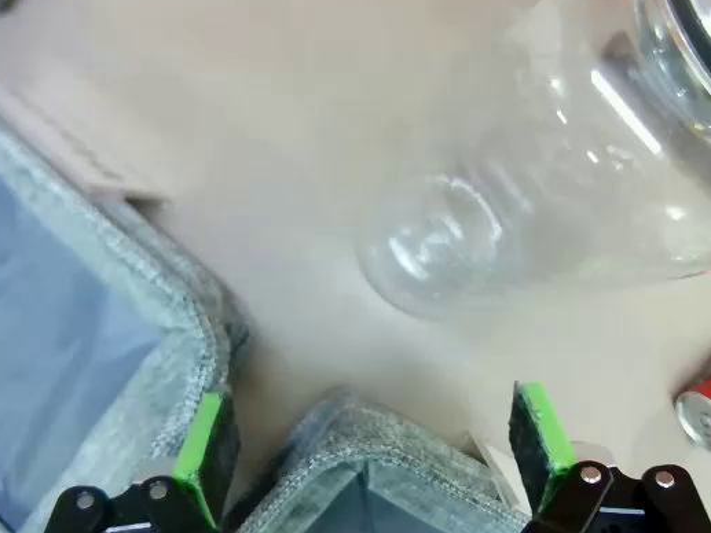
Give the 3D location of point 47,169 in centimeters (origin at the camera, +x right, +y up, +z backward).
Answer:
(-11.4, 3.6, -15.9)

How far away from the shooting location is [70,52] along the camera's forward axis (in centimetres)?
25.0

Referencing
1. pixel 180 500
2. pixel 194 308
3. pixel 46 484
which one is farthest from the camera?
pixel 46 484

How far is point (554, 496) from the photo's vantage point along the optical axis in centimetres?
8.3

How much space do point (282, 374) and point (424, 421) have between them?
0.08m

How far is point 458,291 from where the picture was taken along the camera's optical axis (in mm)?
267

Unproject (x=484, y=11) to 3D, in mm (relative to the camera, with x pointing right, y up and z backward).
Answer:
(85, 168, -293)

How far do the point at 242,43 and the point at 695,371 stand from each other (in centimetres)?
36.3

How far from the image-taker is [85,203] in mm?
160

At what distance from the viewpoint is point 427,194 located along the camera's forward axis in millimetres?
270

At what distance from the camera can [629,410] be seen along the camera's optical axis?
27.4 cm

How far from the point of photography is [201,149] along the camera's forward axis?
0.839 feet

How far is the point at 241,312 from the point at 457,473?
0.438 ft

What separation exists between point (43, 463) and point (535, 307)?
28.8 centimetres

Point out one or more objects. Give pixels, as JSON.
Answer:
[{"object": "big clear plastic bottle", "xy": [579, 151]}]

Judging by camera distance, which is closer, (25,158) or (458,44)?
(25,158)

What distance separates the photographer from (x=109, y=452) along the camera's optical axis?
0.22 metres

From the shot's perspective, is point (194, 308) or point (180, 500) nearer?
point (180, 500)
